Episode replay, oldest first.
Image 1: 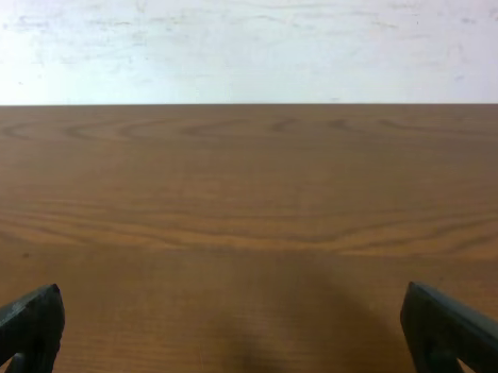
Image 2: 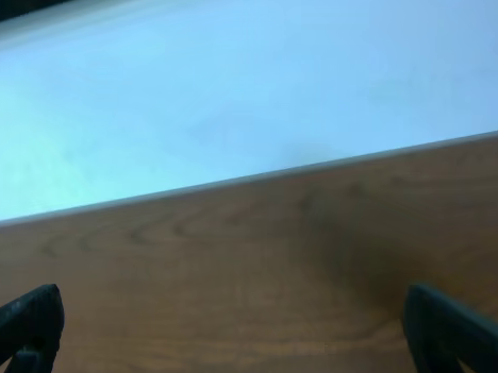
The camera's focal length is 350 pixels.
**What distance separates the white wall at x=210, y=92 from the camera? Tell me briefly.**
Roughly 56.6 centimeters.

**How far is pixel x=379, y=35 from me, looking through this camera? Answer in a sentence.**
I'd estimate 51.9 centimeters.

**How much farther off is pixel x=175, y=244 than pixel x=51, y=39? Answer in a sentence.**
Pixel x=175, y=244 is farther by 13.8 centimeters.

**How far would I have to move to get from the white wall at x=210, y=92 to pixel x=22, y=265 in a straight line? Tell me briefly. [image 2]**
About 52.8 centimeters apart.

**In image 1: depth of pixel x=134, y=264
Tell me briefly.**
31.1 centimeters from the camera.

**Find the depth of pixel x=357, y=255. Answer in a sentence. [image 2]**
Its depth is about 54.7 centimeters.

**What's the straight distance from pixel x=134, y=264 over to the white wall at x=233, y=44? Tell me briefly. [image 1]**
Close to 38.6 centimeters.

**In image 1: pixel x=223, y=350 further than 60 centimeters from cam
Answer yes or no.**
no

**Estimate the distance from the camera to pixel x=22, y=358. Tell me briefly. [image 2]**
Somewhere near 8.0 centimeters.

